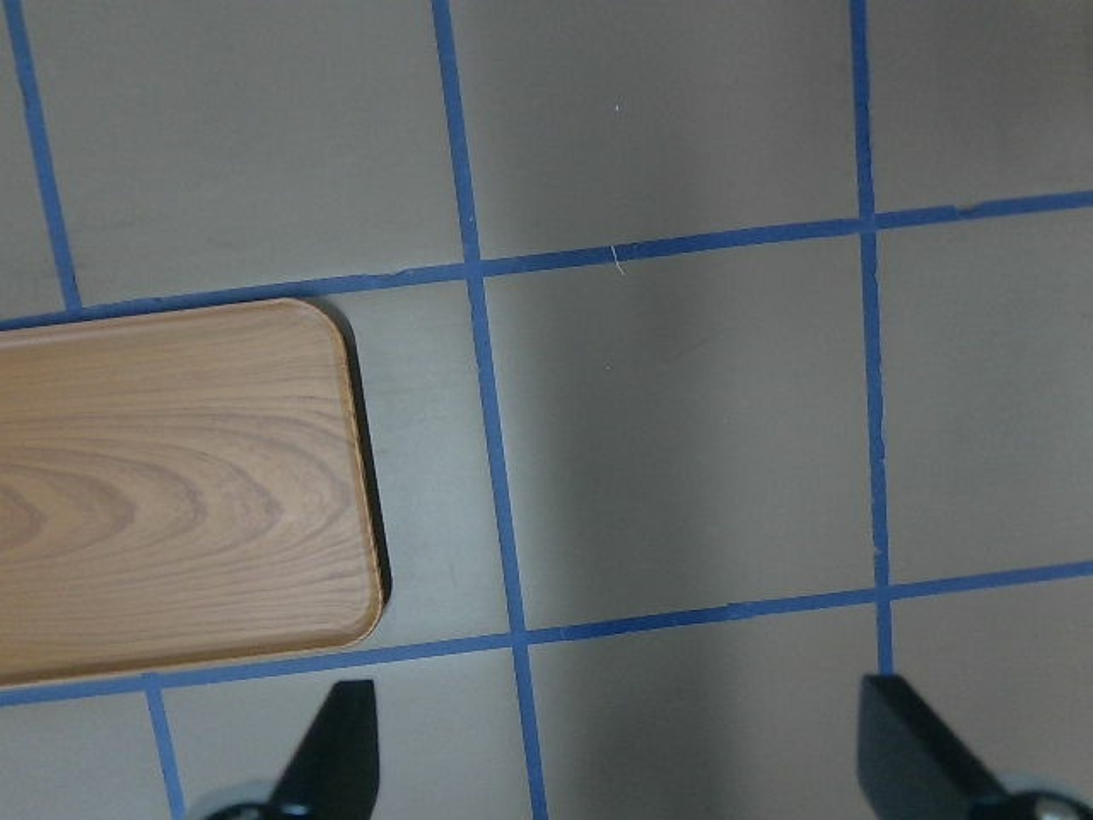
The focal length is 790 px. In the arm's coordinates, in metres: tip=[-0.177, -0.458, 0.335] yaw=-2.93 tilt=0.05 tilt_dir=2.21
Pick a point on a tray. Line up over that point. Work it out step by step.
Tray: at (188, 520)
Spot straight below the gripper: (559, 423)
Offset right in the picture: about -0.234 m
Offset up in the picture: about -0.058 m
Picture right, in the arm's axes = (cos(yaw), sin(yaw)) = (cos(-2.93), sin(-2.93)) = (-0.978, -0.210)
Picture up, in the arm's axes = (-sin(yaw), cos(yaw)) = (0.210, -0.978)
Move = offset right * picture right + offset up * picture up = -0.234 * (-0.978, -0.210) + (-0.058) * (0.210, -0.978) = (0.217, 0.106) m
New position = tip + move = (-0.177, -0.458) + (0.217, 0.106) = (0.040, -0.352) m
Length of the move = sqrt(0.217^2 + 0.106^2) = 0.242 m
Already lined up (within 0.02 m)? 0.242 >= 0.02, so no
